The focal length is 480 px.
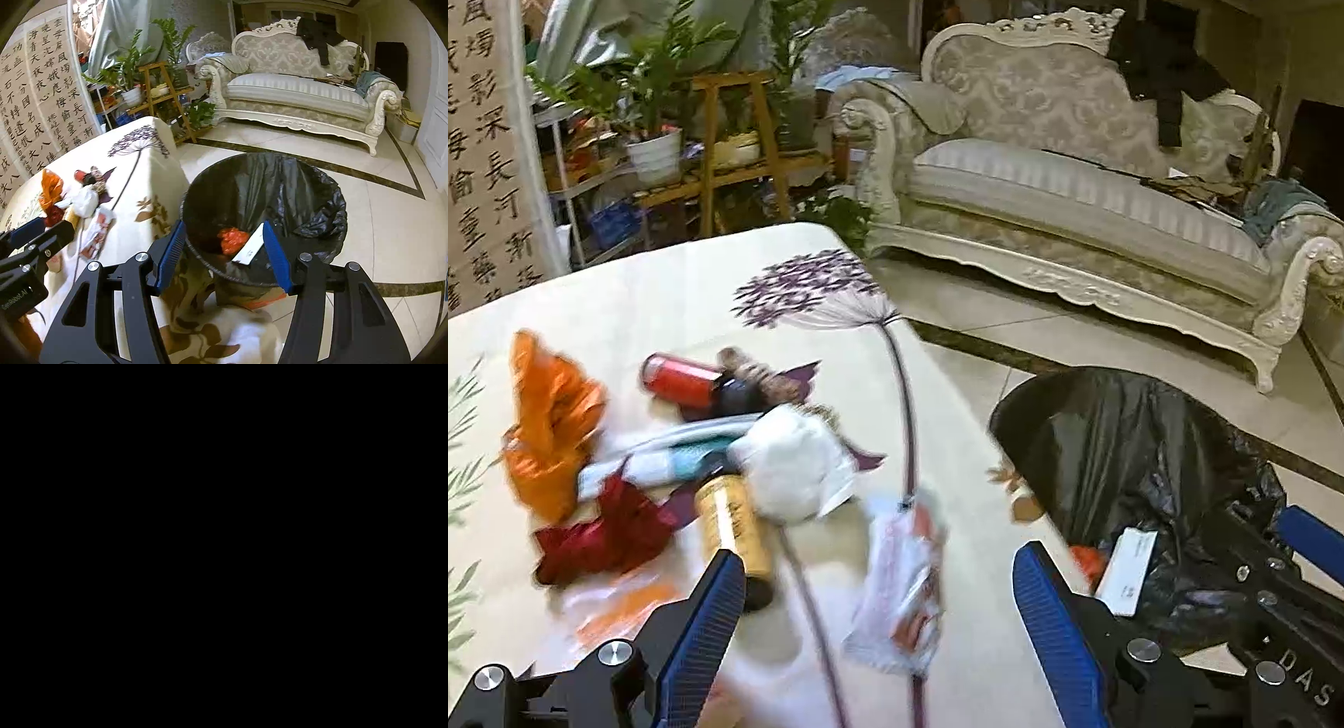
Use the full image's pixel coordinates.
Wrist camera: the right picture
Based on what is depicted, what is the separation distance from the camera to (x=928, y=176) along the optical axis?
148.9 cm

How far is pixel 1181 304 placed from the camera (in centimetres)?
139.0

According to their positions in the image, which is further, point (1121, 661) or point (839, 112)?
point (839, 112)

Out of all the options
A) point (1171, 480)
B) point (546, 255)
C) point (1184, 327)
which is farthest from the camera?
point (1184, 327)

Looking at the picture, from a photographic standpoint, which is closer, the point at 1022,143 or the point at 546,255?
the point at 546,255

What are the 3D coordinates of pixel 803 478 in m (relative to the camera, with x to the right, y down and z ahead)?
(-0.035, 0.043, 0.175)

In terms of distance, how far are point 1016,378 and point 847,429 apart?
1.14m

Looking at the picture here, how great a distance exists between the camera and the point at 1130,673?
6.3 cm

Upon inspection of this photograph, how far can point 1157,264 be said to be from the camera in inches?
52.73

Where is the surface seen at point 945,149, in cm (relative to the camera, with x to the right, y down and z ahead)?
(17.0, -74.0, 150.9)

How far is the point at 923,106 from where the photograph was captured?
1.54 metres

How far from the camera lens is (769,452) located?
0.17 meters

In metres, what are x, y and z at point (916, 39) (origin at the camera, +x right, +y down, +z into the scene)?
(0.216, -3.118, 3.770)

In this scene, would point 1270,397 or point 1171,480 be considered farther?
point 1270,397

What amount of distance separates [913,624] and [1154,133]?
2114 mm

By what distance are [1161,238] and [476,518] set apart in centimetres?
160.2

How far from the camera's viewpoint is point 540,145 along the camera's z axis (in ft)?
3.03

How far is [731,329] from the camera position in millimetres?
298

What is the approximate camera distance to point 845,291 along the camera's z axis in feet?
1.11

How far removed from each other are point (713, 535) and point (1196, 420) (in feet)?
1.39

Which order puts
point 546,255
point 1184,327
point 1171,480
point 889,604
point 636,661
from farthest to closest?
point 1184,327 → point 546,255 → point 1171,480 → point 889,604 → point 636,661

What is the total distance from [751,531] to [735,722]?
0.07 m

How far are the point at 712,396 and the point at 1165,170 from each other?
6.748 feet
